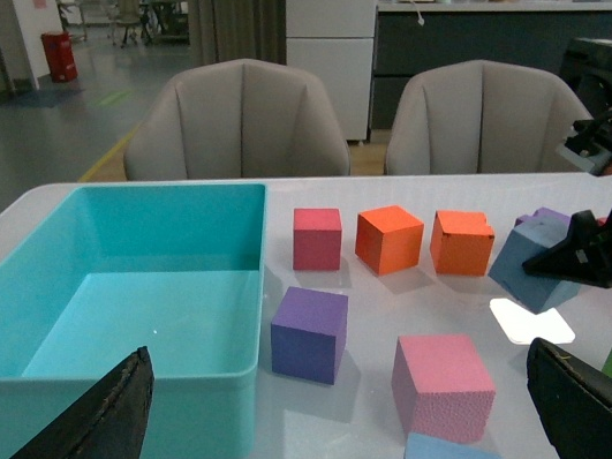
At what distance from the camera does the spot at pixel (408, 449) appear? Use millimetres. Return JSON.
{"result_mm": 290}
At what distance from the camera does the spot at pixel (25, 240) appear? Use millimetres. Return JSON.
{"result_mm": 435}
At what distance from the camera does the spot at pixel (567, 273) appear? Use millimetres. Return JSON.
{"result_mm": 443}
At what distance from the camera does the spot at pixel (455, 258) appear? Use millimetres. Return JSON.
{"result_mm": 563}
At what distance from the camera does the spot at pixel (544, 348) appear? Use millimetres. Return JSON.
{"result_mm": 94}
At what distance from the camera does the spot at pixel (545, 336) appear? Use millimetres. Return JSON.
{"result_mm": 478}
